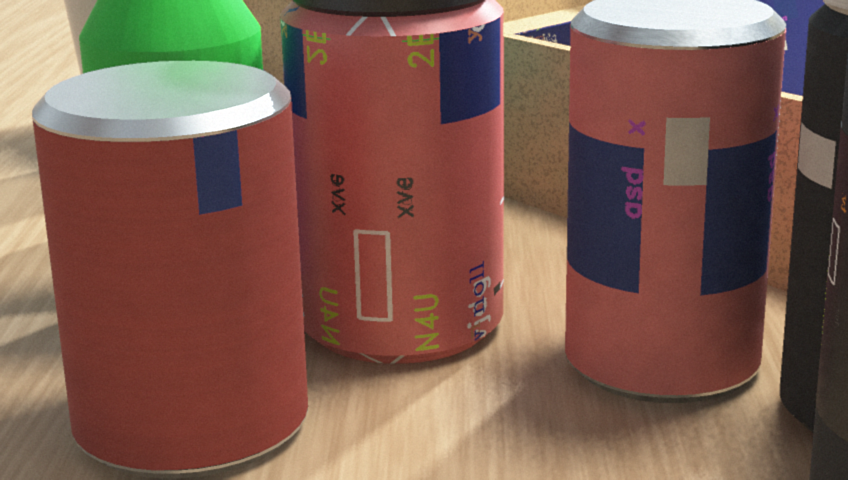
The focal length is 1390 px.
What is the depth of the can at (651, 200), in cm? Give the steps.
Real span ≈ 6.4 cm
Edge pixels: (568, 199), (772, 202)
Span in pixels = √((772 - 568)² + (202 - 199)²) = 204 px
Depth = focal length × real span / span in pixels = 1390 × 6.4 / 204 = 43.6 cm
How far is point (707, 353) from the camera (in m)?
0.440
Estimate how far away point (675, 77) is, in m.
0.407
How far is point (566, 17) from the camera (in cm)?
99.0
